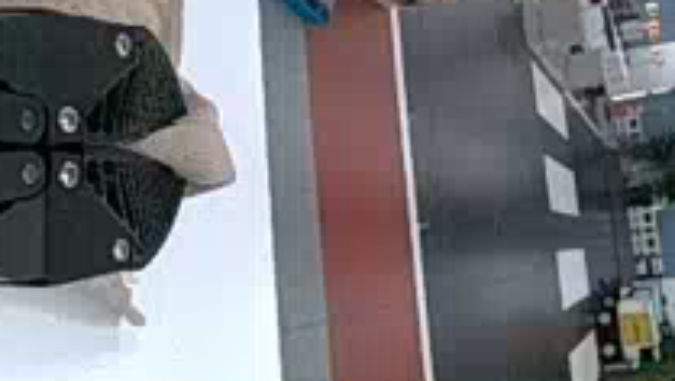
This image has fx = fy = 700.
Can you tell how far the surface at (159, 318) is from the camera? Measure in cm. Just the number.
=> 45.1
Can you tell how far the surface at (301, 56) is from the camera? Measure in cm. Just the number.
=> 238.2
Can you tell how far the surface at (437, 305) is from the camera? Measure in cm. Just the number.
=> 331.7
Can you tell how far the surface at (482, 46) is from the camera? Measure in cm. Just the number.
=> 487.7
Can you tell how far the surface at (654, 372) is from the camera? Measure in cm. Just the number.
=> 794.6
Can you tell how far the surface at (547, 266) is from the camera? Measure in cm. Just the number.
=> 602.2
